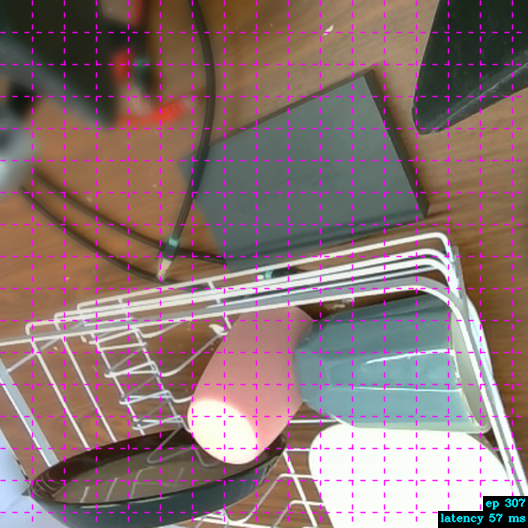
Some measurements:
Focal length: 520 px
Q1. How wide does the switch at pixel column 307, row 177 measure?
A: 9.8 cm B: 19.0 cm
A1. A

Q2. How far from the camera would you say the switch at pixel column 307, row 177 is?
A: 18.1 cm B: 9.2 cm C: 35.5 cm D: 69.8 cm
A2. C

